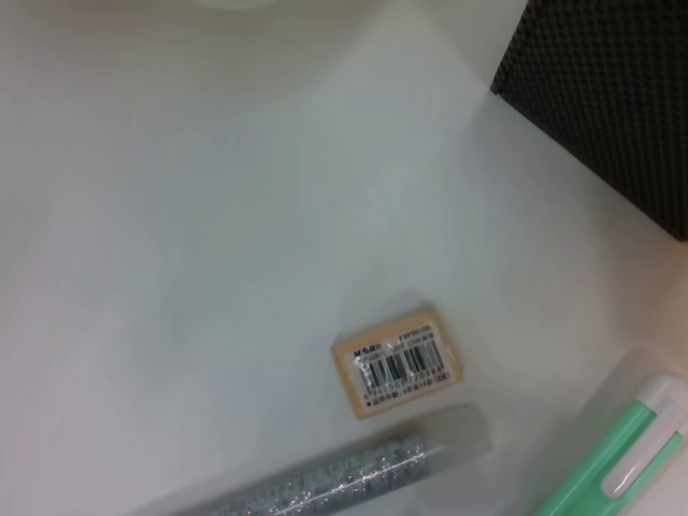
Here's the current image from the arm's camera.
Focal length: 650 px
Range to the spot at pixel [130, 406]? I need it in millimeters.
195 millimeters

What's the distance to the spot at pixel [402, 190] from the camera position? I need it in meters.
0.193 meters

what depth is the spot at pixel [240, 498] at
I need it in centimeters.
18.8 centimeters

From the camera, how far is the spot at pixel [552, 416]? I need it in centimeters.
18.6 centimeters

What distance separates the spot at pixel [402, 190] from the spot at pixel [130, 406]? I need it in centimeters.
10.3 centimeters

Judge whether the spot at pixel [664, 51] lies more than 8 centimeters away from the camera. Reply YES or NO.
YES

